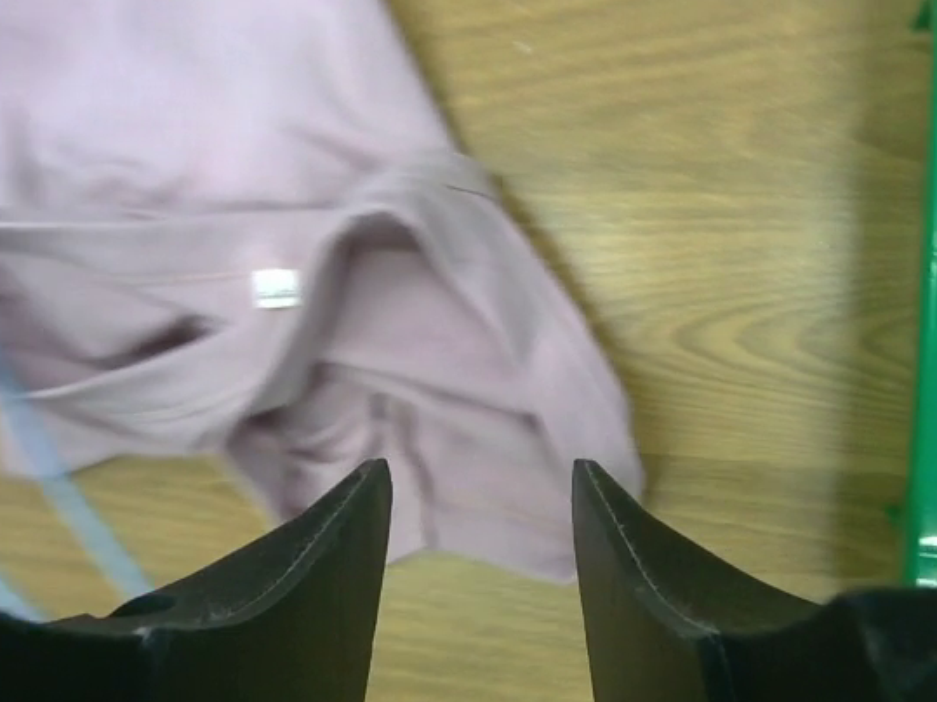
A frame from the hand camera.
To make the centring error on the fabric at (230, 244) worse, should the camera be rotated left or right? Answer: Right
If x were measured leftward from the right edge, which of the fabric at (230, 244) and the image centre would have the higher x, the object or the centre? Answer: The object
